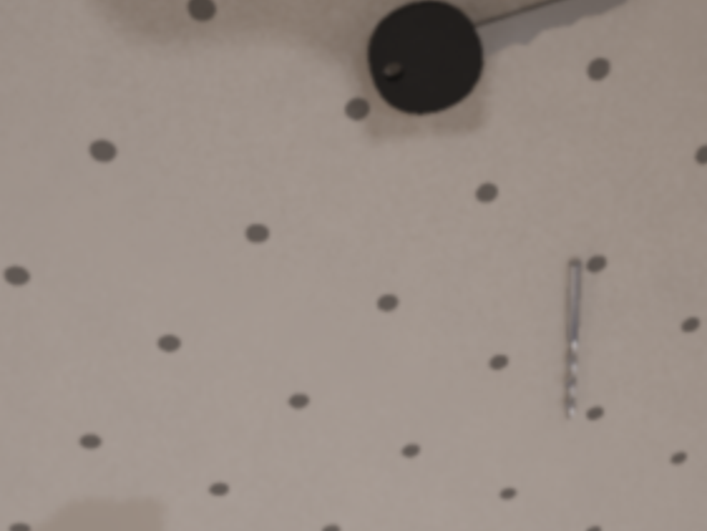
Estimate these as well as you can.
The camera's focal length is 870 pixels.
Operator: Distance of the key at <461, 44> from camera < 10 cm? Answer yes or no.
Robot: No
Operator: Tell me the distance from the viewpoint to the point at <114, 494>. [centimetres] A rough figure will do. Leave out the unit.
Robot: 23
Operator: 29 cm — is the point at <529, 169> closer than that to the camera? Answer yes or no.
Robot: Yes
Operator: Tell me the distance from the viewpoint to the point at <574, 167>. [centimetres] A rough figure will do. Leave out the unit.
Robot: 19
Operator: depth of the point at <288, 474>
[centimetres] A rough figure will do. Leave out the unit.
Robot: 24
